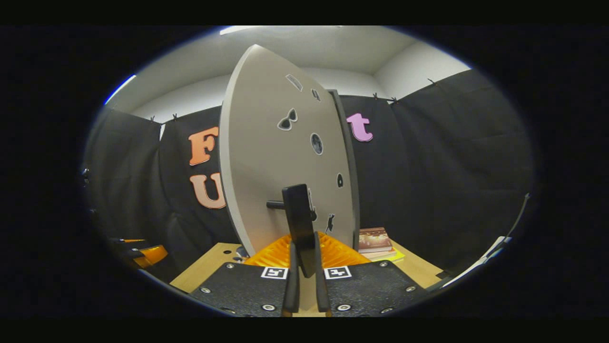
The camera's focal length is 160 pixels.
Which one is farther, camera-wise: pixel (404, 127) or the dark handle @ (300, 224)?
pixel (404, 127)
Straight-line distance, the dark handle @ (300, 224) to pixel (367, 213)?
roughly 104.4 cm
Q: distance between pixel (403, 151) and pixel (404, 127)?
roughly 24.8 cm
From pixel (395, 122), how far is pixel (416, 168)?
roughly 47.3 cm
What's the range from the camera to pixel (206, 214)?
roughly 92.2 cm
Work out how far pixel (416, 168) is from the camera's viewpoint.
roughly 98.4 cm
